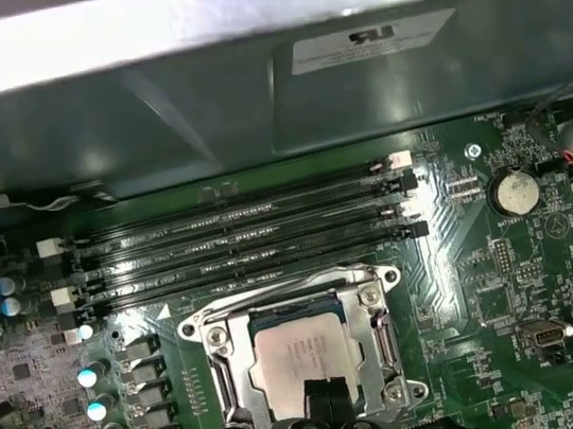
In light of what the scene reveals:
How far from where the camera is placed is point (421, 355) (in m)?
0.190

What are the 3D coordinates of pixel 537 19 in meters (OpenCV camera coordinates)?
(0.055, -0.043, 0.091)

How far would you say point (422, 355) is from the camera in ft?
0.625

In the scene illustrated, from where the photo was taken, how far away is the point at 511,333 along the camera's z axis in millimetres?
192

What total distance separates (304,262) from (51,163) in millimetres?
107

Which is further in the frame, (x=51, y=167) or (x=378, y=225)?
(x=378, y=225)

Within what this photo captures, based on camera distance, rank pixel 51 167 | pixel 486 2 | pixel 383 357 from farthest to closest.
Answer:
pixel 383 357, pixel 51 167, pixel 486 2

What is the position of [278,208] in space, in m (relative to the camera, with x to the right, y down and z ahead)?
(-0.003, -0.003, 0.188)

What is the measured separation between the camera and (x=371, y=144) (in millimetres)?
191

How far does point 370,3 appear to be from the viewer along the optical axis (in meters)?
0.042

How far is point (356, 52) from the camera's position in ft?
0.280

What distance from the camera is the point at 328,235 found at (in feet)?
0.619

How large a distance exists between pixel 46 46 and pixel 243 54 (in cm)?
3.9

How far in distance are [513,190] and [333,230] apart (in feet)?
0.276

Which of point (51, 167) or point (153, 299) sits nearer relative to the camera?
point (51, 167)

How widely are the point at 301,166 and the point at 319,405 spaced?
0.331 ft

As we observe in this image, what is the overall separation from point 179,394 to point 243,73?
0.508 ft

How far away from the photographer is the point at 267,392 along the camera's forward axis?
0.181 m

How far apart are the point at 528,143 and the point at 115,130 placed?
7.16 inches

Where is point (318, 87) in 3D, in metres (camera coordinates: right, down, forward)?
(0.008, -0.031, 0.103)

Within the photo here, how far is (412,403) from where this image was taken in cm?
18.8

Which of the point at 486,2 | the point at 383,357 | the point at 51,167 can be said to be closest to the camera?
the point at 486,2
